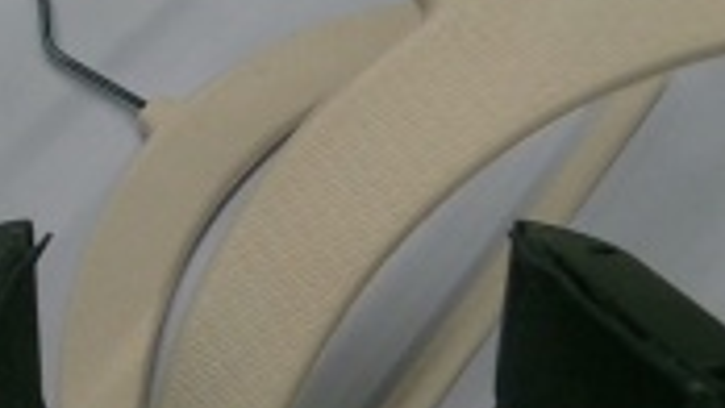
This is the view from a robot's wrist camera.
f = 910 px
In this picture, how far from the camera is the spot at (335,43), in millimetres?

188 millimetres

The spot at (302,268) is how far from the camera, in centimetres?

9.2 centimetres

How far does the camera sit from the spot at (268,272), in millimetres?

92 millimetres

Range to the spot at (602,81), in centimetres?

9.5 centimetres

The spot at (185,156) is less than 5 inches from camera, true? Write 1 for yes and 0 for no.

0

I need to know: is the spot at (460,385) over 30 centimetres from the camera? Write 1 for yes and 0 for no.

0

